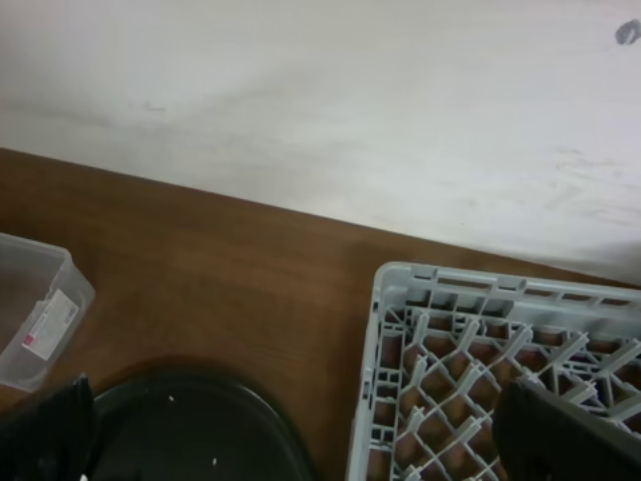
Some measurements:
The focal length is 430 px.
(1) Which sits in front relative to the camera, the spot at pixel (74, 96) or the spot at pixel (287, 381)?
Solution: spot at pixel (287, 381)
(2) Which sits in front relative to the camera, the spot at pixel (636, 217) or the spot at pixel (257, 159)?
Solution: spot at pixel (636, 217)
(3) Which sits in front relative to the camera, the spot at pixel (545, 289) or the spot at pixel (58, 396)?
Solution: spot at pixel (58, 396)
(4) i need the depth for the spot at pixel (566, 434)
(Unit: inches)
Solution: 2.9
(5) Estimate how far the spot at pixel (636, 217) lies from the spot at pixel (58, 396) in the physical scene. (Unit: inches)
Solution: 23.2
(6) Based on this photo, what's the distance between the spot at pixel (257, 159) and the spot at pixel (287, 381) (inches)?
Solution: 12.3
